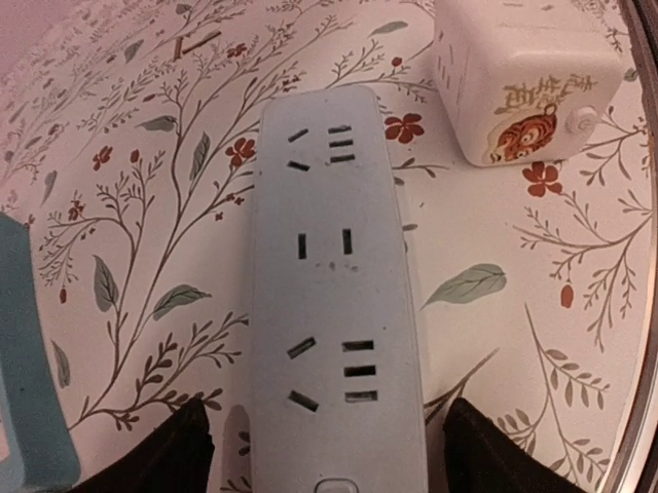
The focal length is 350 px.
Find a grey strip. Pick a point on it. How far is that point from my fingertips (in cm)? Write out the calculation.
Where the fingertips would meet: pixel (327, 421), depth ≈ 9.3 cm
Grey strip: pixel (334, 297), depth ≈ 8.9 cm
Forward = object depth - fingertip depth = 8.9 - 9.3 = -0.4 cm
Right of the fingertips ≈ 0.2 cm
Down from the fingertips ≈ -3.8 cm
Total distance = √(forward² + right² + down²) = √((-0.4)² + 0.2² + (-3.8)²) = 3.8 cm
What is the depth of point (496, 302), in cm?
10.8
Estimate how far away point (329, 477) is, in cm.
7.1
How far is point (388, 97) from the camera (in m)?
0.15
